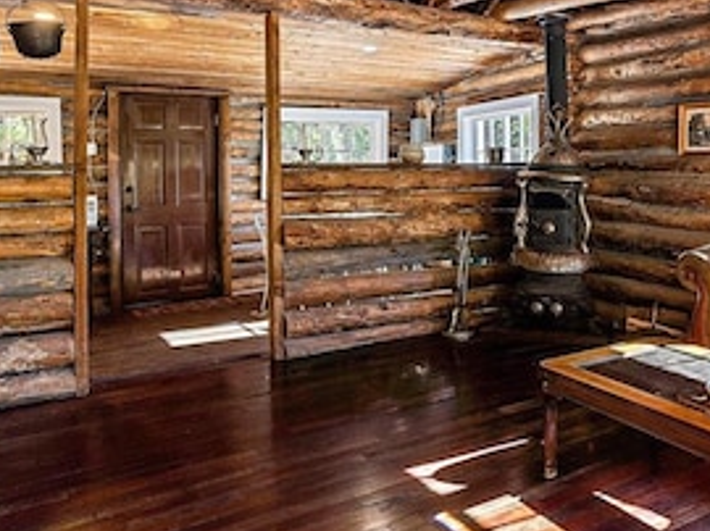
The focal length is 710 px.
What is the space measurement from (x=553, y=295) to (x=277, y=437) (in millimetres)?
2533

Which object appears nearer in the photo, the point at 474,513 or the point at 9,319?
the point at 474,513

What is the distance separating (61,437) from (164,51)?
399cm

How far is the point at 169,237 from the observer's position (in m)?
7.96

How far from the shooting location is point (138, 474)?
11.4ft

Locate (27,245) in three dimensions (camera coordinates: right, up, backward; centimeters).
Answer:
(-187, 15, -464)

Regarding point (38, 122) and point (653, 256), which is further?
point (38, 122)

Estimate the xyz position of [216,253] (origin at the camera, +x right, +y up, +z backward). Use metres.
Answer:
(-1.42, 0.17, -8.23)

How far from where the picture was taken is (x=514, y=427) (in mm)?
3682

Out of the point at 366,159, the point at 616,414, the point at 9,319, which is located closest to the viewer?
the point at 616,414

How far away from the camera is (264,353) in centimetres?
555

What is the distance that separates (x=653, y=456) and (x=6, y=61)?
6.90m

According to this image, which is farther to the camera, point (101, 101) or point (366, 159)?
point (366, 159)

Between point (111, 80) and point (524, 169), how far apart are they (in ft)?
14.4

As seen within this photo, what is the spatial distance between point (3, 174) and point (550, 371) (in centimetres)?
339

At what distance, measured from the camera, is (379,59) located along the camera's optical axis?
7463mm

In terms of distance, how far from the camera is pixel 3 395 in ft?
15.0

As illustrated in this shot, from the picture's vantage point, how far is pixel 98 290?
772 cm

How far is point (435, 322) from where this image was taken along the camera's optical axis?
5.81 meters

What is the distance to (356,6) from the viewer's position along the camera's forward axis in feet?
17.0

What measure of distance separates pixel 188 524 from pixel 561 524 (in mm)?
1414

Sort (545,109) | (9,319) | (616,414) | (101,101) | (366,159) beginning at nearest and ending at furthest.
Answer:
(616,414) < (9,319) < (545,109) < (101,101) < (366,159)

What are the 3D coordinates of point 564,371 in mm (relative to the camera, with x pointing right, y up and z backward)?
(884, -438, -2899)
